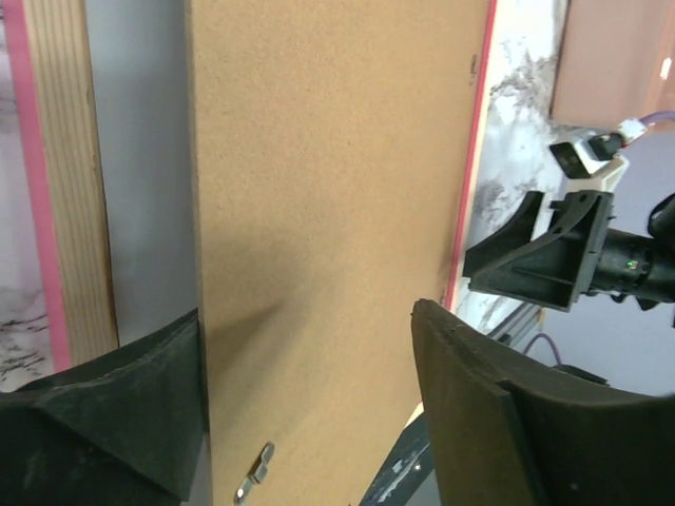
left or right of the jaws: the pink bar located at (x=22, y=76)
Left.
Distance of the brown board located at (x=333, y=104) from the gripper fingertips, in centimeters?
7.9 centimeters.
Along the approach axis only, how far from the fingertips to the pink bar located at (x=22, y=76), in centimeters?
4.4 centimeters.
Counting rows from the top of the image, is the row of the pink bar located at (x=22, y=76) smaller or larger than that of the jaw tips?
Smaller.
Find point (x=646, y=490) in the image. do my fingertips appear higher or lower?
Higher.
